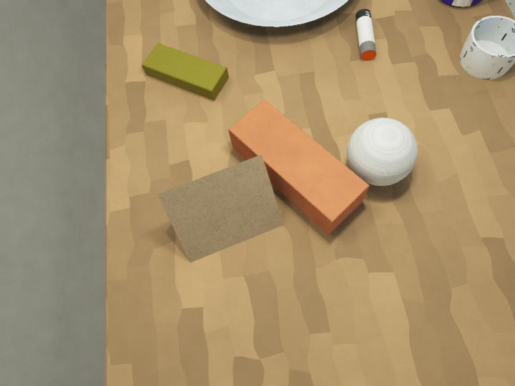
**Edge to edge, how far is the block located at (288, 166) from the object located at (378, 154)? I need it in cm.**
0.5

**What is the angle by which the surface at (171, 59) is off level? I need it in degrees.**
0

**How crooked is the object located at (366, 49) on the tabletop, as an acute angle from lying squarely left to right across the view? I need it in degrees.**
90

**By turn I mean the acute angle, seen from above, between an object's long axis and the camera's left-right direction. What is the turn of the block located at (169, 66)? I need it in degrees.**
26

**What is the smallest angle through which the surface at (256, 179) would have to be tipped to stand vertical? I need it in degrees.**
38

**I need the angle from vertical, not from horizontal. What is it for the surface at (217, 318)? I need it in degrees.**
90

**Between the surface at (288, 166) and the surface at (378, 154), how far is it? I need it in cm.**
8.4

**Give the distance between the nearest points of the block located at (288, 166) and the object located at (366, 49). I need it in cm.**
13.5

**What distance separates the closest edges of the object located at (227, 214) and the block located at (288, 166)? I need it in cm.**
0.5

